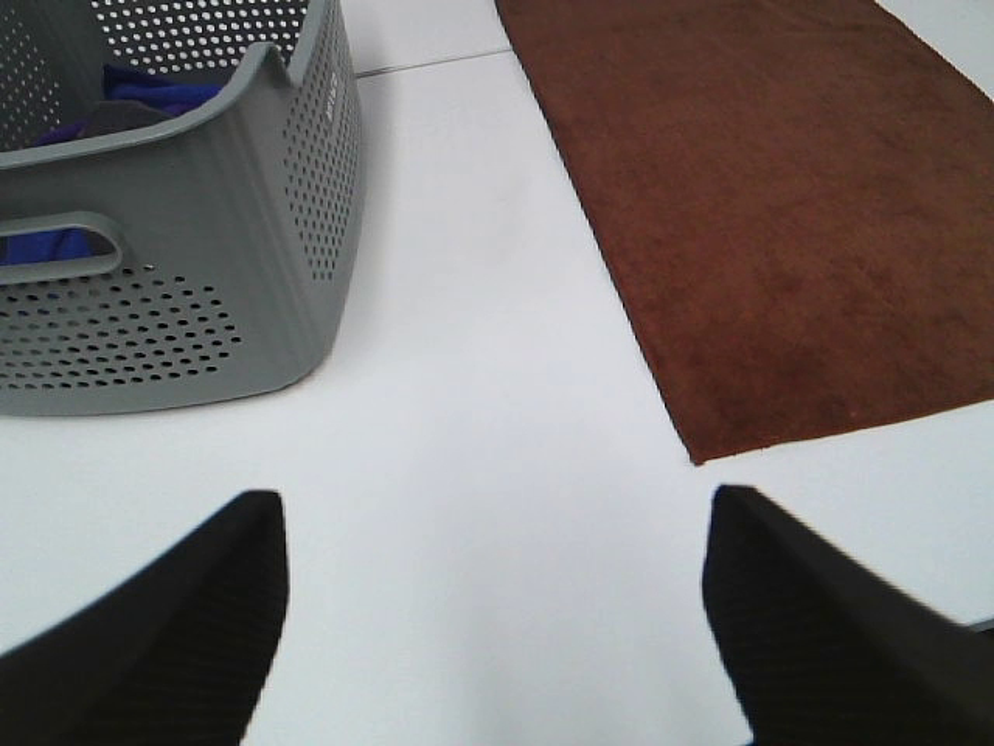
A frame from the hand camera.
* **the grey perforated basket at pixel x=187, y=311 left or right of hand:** left
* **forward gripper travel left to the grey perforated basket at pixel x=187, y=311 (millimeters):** 270
